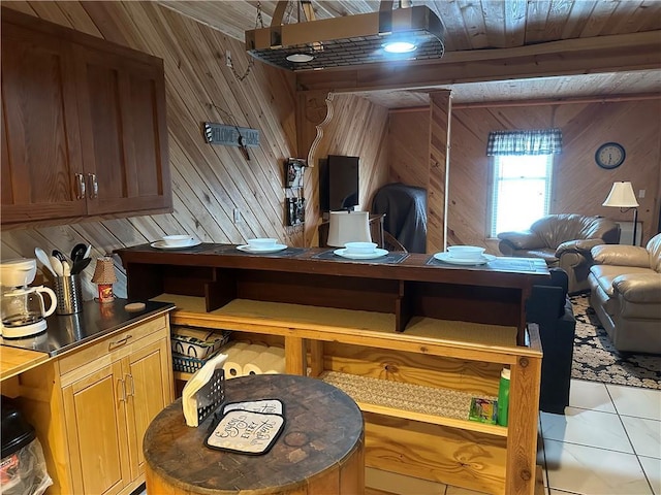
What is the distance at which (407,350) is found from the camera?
206 centimetres

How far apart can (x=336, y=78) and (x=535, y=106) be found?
4.41 m

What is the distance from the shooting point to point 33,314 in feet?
6.44

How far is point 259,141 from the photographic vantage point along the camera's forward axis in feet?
13.0

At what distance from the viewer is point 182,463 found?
1268 millimetres

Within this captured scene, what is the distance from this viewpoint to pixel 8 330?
72.7 inches

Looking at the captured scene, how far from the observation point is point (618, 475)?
7.94ft

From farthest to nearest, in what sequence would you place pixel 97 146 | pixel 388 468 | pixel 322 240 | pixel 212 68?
pixel 322 240 → pixel 212 68 → pixel 388 468 → pixel 97 146

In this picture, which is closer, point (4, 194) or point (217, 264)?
point (4, 194)

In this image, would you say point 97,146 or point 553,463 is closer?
point 97,146

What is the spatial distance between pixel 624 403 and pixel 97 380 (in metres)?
3.25

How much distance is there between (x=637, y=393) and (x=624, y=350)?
655 millimetres

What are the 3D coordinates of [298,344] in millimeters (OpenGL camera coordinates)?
(-153, -473, -2252)

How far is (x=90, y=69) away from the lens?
202cm

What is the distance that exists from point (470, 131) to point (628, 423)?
5.74 metres

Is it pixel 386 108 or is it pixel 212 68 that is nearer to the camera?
pixel 212 68

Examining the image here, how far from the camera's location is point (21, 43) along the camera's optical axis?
5.70 feet

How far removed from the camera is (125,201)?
2217 mm

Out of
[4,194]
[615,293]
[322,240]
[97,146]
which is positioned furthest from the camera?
[322,240]

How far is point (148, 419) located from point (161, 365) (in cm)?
26

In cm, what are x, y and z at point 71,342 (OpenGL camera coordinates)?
(-101, -37, -182)

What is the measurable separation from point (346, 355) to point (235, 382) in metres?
0.87

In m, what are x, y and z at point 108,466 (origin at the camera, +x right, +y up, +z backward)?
(-0.96, -0.95, -2.02)
